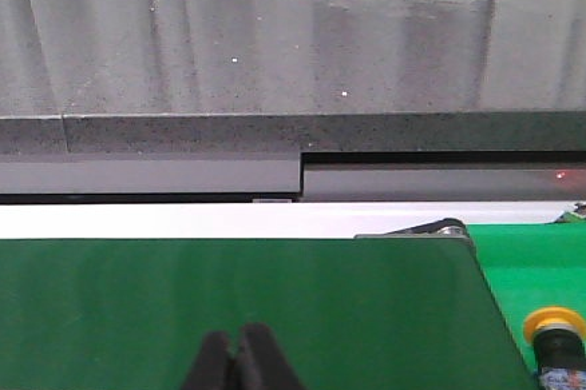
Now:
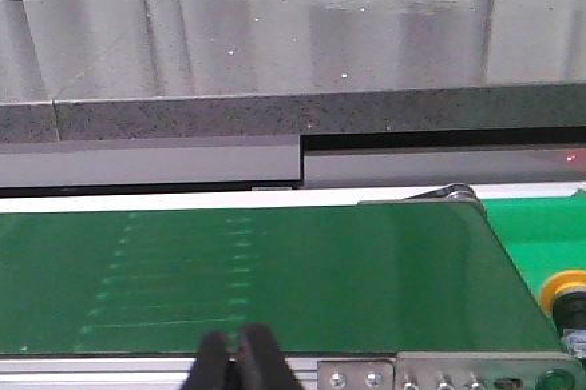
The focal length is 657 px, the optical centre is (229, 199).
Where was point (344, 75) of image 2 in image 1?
[344, 93]
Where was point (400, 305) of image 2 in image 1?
[391, 350]
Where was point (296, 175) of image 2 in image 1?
[296, 188]
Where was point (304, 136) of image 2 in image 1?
[304, 154]
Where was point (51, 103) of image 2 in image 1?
[60, 117]
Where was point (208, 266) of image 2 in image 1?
[213, 302]
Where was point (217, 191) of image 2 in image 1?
[219, 201]
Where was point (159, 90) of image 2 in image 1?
[165, 105]
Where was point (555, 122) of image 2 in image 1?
[547, 145]
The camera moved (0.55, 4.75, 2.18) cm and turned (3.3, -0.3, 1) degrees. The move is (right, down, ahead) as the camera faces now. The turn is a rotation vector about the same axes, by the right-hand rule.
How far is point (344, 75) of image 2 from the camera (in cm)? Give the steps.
In image 1: (344, 93)
Lens distortion: small
Without the rotation = (344, 93) rotated by (-3.3, 0.3, -1) degrees = (345, 129)
Shift in y = 129 − 75 = 54 px
Pixels from centre = 129 − 199 = -70 px
Depth = (focal length × move down − pixels from centre × move ahead) / shift = (657 × 4.75 − (-70) × 2.18) / 54 = (3120.75 − (-152.6)) / 54 = 3273.35 / 54 = 60.6 cm
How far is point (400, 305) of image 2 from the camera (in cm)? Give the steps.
In image 1: (391, 350)
Lens distortion: small
Without the rotation = (391, 350) rotated by (-3.3, 0.3, -1) degrees = (400, 388)
Shift in y = 388 − 305 = 83 px
Pixels from centre = 388 − 199 = 189 px
Depth = (focal length × move down − pixels from centre × move ahead) / shift = (657 × 4.75 − 189 × 2.18) / 83 = (3120.75 − 412.02) / 83 = 2708.73 / 83 = 32.6 cm
